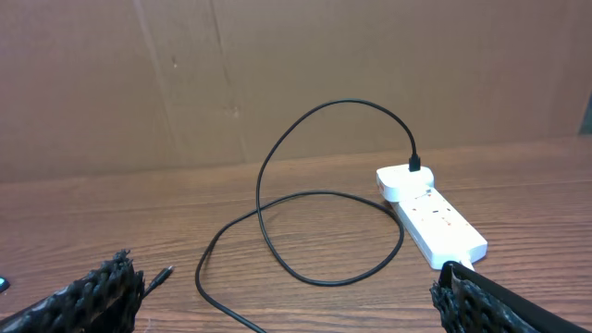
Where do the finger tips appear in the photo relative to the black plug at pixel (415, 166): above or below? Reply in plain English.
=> The finger tips appear below the black plug at pixel (415, 166) in the photo.
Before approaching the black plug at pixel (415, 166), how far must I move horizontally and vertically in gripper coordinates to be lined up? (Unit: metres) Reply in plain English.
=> It's 0.165 meters right and 0.101 meters down.
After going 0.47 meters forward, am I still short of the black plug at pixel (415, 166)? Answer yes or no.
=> No
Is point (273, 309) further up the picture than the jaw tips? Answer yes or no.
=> No.
